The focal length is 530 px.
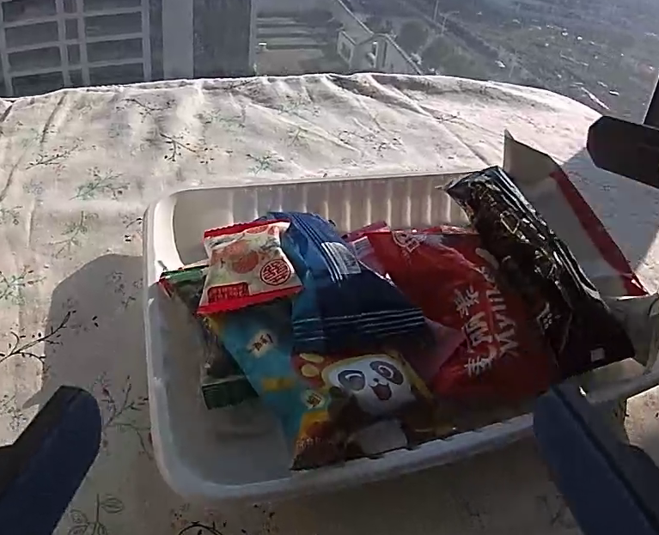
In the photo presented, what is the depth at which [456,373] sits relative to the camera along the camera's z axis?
0.731 ft

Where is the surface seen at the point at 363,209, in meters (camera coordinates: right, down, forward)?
(0.022, -0.038, 0.342)

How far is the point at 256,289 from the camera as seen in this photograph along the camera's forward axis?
224 millimetres

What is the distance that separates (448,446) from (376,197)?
0.616 feet

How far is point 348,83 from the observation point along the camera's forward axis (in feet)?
1.727

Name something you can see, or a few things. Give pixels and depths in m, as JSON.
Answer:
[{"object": "filled tray", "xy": [178, 467], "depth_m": 0.176}]

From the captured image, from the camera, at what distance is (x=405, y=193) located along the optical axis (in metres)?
0.348

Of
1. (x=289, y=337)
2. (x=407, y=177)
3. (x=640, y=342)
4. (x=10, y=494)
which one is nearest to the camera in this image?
(x=10, y=494)

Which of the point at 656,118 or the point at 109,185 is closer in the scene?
the point at 109,185

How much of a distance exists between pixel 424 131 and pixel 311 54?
19.6cm

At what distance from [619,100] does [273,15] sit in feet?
1.870

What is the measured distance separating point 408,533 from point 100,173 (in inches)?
12.70

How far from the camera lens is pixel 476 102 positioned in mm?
547

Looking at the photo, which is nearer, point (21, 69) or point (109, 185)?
point (109, 185)

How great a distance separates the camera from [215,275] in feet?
0.756

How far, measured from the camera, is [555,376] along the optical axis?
0.226m

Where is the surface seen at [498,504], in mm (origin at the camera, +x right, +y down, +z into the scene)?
(74, 104, 206)

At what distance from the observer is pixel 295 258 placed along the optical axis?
23.5cm
